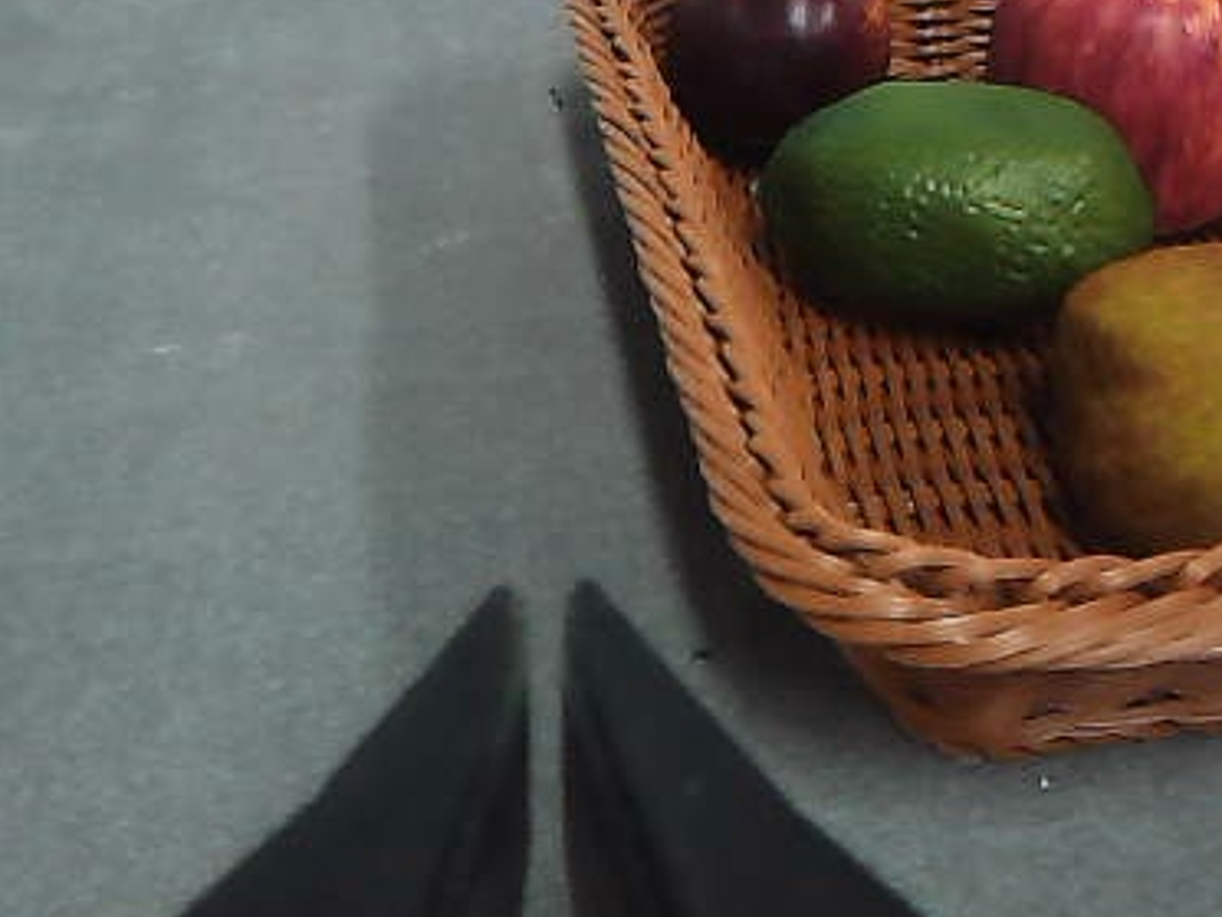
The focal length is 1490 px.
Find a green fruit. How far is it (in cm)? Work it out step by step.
Position in the image: (957, 192)
Edges: (760, 203), (1151, 203)
Apparent span = 1151 - 760 = 391 px
Real span ≈ 8.5 cm
Distance = focal length · real span / apparent span = 1490 · 8.5 / 391 = 32.4 cm
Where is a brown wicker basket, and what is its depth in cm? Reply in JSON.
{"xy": [1016, 639], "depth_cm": 20.3}
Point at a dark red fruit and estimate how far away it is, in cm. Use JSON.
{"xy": [776, 31], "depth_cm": 38.6}
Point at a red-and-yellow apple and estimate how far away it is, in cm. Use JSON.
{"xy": [1148, 57], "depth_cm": 33.9}
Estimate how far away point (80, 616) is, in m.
0.294
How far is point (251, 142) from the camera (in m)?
0.464
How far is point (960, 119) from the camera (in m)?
0.326
